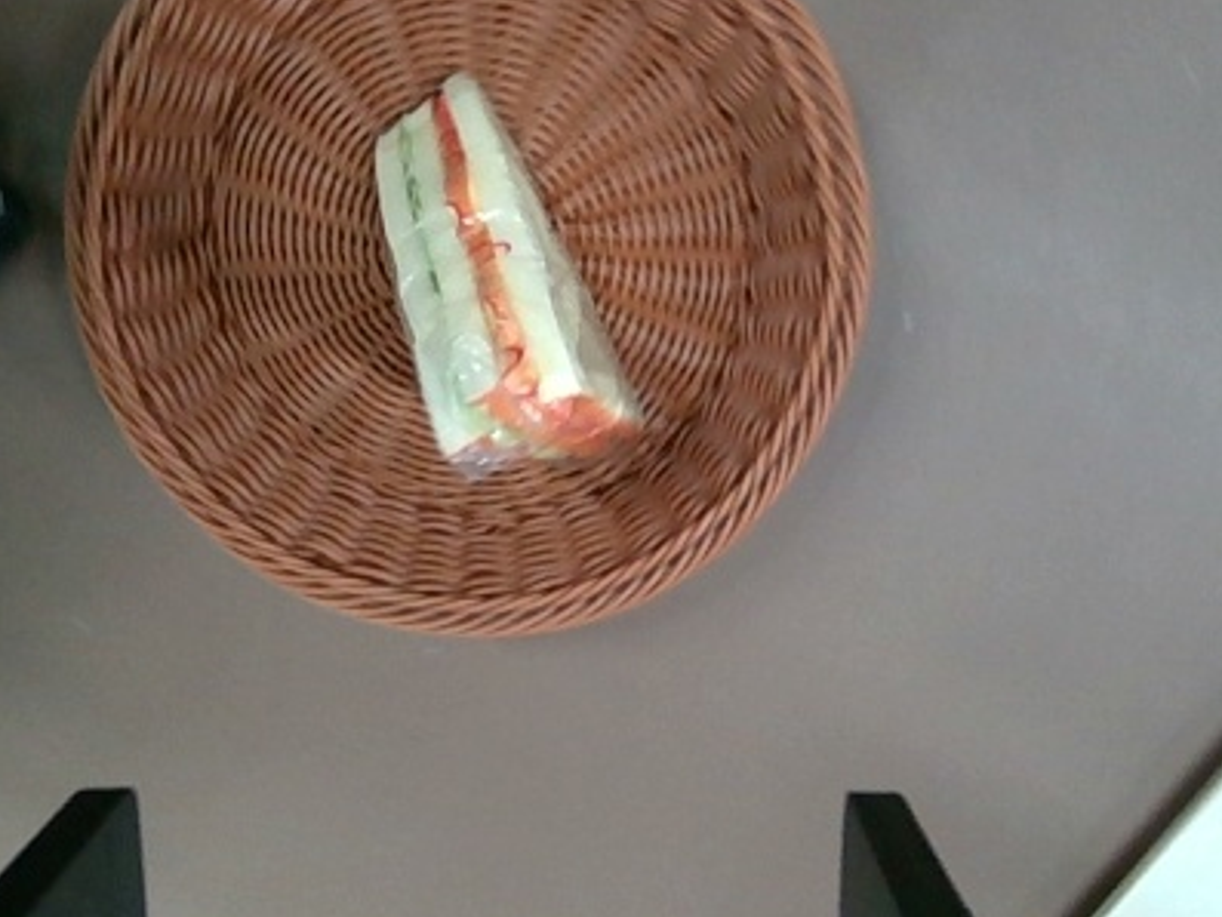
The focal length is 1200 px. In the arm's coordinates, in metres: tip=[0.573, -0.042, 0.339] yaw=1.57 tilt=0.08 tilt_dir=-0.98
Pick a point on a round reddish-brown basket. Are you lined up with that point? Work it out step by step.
Round reddish-brown basket: pixel (217, 444)
Going straight down, the gripper lands at: (595, 431)
Gap right in the image ≈ -0.153 m
Gap up in the image ≈ -0.018 m
Image right, in the arm's axes = (cos(yaw), sin(yaw)) = (cos(1.57), sin(1.57)) = (0.001, 1.000)
Image up, in the arm's axes = (-sin(yaw), cos(yaw)) = (-1.000, 0.001)
Move = gap right × image right + gap up × image up = -0.153 × (0.001, 1.000) + (-0.018) × (-1.000, 0.001) = (0.018, -0.153) m
Target = tip + move = (0.573, -0.042) + (0.018, -0.153) = (0.591, -0.195) m
Length of the move = √(0.018² + (-0.153)²) = 0.154 m
Lined up (within 0.02 m)? 0.154 ≥ 0.02, so no
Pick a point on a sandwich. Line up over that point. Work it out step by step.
Sandwich: pixel (497, 287)
Going straight down, the gripper lands at: (595, 431)
Gap right in the image ≈ -0.031 m
Gap up in the image ≈ 0.049 m
Image right, in the arm's axes = (cos(yaw), sin(yaw)) = (cos(1.57), sin(1.57)) = (0.001, 1.000)
Image up, in the arm's axes = (-sin(yaw), cos(yaw)) = (-1.000, 0.001)
Move = gap right × image right + gap up × image up = -0.031 × (0.001, 1.000) + 0.049 × (-1.000, 0.001) = (-0.049, -0.031) m
Target = tip + move = (0.573, -0.042) + (-0.049, -0.031) = (0.524, -0.073) m
Length of the move = √((-0.049)² + (-0.031)²) = 0.058 m
Lined up before moving (within 0.02 m)? 0.058 ≥ 0.02, so no
